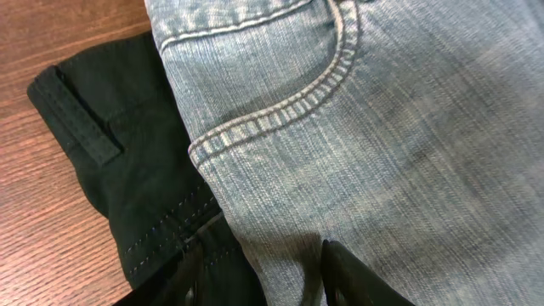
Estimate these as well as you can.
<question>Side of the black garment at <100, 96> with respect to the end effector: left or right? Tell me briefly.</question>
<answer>Confirmed: left.</answer>
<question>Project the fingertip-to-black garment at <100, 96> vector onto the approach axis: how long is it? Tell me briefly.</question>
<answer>Approx. 49 mm.</answer>
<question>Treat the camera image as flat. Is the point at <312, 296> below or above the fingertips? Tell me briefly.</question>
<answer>In the camera image, the point at <312, 296> is below the fingertips.</answer>
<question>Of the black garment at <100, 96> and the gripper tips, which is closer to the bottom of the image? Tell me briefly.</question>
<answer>The gripper tips are nearer the bottom of the image than the black garment at <100, 96>.</answer>
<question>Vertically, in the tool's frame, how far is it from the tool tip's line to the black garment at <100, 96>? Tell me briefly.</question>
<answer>Target offset 43 mm up.</answer>
